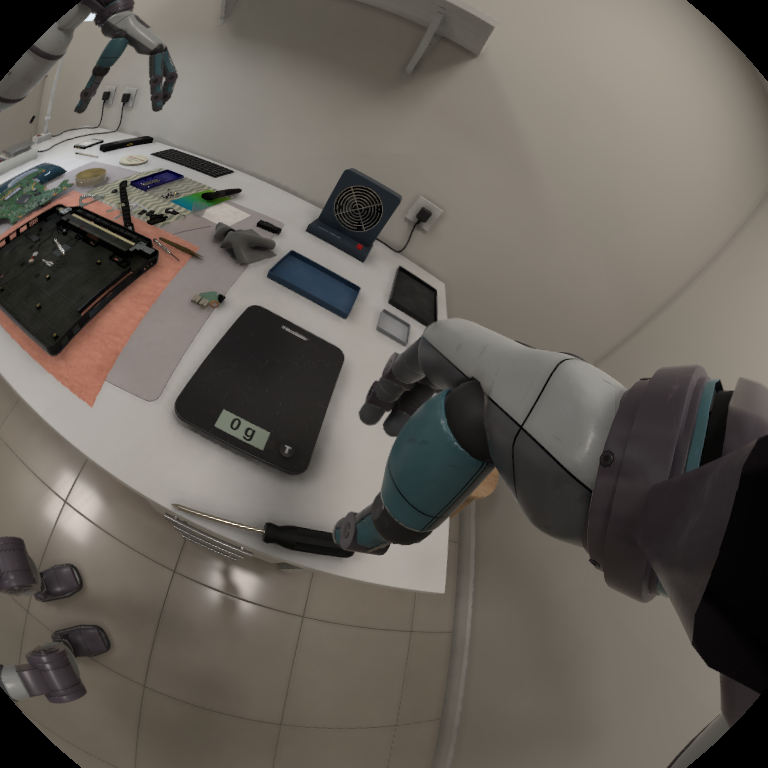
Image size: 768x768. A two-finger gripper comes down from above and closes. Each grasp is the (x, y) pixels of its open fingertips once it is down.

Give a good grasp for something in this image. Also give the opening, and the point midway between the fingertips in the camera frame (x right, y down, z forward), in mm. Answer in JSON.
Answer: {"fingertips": [[253, 221], [285, 237]], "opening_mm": 90, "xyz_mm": [-259, -349, 565]}

